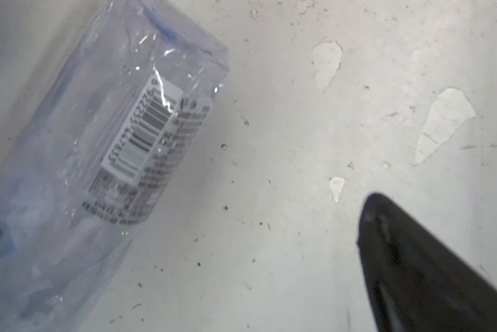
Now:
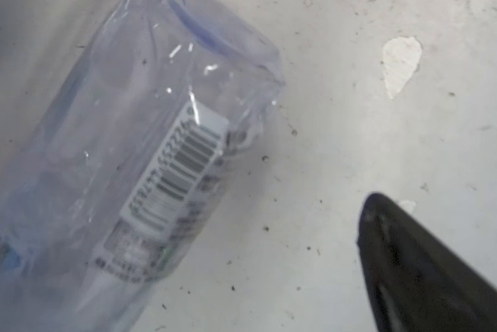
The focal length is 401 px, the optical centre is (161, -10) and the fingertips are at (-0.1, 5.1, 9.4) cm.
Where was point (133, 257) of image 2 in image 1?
[111, 200]
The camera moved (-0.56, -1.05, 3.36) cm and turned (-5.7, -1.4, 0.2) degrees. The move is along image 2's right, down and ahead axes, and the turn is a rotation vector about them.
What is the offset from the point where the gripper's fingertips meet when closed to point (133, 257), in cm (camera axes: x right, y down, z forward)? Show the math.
Match in image 1: (111, 200)
Lens distortion: small
With the camera's turn undone = (111, 200) rotated by (5.7, 1.4, -0.2) degrees = (124, 151)
Disparity in y = 151 − 257 = -106 px
Pixels from centre = 151 − (-10) = 161 px
Depth = (focal length × move down − pixels from centre × move ahead) / disparity = (401 × (-1.05) − 161 × 3.36) / (-106) = (-421.05 − 540.96) / (-106) = -962.01 / (-106) = 9.1 cm
Right of the camera ≈ -0.6 cm
Down from the camera ≈ 5.7 cm
Offset = (right, down, depth) − fingertips = (-0.6, 5.7, 9.1) − (-0.1, 5.1, 9.4) = (-0.5, 0.6, -0.3) cm
Between the fingers? yes
